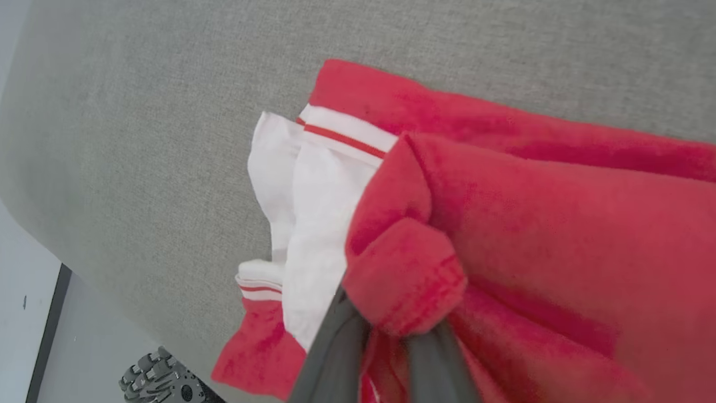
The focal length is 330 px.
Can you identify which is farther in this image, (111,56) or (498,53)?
(111,56)

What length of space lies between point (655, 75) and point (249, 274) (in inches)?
8.02

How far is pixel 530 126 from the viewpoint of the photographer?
0.130m

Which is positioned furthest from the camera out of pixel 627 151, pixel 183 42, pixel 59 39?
pixel 59 39

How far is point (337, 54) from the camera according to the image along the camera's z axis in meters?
0.182

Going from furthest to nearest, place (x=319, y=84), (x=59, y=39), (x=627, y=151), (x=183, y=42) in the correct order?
1. (x=59, y=39)
2. (x=183, y=42)
3. (x=319, y=84)
4. (x=627, y=151)

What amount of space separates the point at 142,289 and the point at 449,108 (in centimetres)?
26.0

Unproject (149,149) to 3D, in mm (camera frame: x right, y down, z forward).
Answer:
(-154, -39, 248)

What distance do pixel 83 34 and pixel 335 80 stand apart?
0.301 meters

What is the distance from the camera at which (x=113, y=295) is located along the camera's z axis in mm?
280

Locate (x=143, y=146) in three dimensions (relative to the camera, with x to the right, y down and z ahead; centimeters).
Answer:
(-16.0, -4.1, 25.1)

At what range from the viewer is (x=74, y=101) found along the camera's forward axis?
301 millimetres

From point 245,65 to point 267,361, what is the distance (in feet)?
0.571

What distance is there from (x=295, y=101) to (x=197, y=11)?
11.9cm

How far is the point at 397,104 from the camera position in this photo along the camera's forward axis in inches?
5.77

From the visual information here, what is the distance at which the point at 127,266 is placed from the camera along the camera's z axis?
0.268m

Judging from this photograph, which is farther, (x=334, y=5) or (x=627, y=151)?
(x=334, y=5)

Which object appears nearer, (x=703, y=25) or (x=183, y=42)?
(x=703, y=25)

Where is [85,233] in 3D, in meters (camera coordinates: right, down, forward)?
(-0.238, 0.028, 0.296)

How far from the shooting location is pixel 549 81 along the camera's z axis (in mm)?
138

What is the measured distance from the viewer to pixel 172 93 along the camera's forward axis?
0.238 metres

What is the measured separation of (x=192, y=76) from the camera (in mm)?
230

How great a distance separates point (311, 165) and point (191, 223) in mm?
125
